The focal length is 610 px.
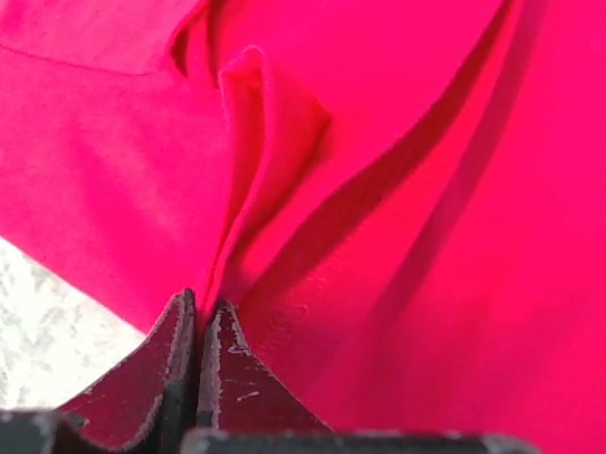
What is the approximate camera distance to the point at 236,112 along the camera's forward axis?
184 millimetres

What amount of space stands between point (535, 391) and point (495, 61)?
0.357 feet

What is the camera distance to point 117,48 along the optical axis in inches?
9.97

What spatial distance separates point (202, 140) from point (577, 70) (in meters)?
0.136

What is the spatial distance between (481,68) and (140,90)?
133 mm

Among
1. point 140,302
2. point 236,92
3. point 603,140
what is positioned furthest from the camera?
point 140,302

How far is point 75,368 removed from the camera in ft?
0.788

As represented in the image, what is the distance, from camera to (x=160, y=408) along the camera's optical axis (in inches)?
3.14

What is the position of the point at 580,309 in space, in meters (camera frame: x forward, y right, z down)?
(0.197, 0.085, 0.025)

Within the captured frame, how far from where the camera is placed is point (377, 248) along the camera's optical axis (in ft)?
0.652

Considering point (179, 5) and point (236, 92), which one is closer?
point (236, 92)

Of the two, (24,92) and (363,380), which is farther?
(24,92)

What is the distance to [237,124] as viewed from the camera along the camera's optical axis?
18.3cm

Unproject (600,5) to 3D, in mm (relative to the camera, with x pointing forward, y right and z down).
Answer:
(220, 100, -75)

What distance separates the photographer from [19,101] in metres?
0.260

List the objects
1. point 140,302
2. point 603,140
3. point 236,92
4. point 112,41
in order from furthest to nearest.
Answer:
point 112,41 > point 140,302 > point 603,140 > point 236,92

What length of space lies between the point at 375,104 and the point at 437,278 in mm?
62

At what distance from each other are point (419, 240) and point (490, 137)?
0.044m

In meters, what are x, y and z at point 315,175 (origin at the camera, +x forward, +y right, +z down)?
(0.196, 0.003, -0.016)

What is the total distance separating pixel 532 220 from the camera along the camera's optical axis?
0.674 ft

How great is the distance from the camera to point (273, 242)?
7.17 inches

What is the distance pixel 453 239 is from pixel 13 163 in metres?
0.185

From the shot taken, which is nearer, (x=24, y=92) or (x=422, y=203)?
(x=422, y=203)
